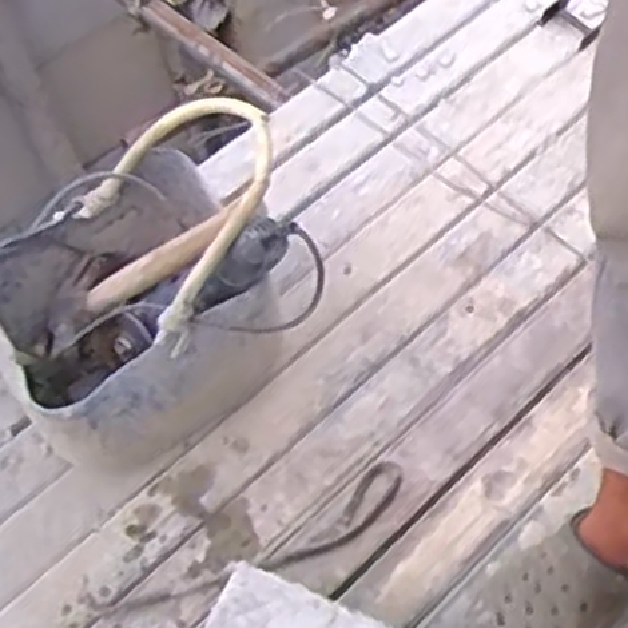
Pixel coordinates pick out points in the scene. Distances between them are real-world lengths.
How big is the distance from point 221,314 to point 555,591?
43.1 cm

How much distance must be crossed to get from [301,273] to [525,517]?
0.422 metres

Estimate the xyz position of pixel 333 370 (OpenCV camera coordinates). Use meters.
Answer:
(0.024, 0.069, 1.235)

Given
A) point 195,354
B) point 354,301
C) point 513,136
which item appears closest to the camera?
point 195,354

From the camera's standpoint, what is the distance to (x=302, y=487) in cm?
115.5

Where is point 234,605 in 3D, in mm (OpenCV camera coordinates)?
(-74, 273, 959)

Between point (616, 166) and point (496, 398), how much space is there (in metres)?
0.569

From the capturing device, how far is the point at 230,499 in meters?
1.158

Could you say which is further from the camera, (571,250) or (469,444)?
(571,250)

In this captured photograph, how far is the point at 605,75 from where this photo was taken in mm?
639

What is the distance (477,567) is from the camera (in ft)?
3.532

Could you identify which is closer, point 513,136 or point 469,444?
point 469,444

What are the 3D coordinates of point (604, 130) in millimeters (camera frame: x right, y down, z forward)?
(190, -120, 655)

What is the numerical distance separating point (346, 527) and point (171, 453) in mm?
227

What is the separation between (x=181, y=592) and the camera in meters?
1.099

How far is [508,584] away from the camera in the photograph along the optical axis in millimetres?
1004

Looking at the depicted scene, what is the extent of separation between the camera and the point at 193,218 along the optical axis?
1318 mm

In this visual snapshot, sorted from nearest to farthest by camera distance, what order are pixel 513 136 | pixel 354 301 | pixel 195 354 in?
pixel 195 354 → pixel 354 301 → pixel 513 136

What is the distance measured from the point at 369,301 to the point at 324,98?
372 mm

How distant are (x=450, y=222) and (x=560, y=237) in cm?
14.5

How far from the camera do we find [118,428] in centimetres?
106.0

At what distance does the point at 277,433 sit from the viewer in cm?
119.9

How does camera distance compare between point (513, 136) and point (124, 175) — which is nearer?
point (124, 175)
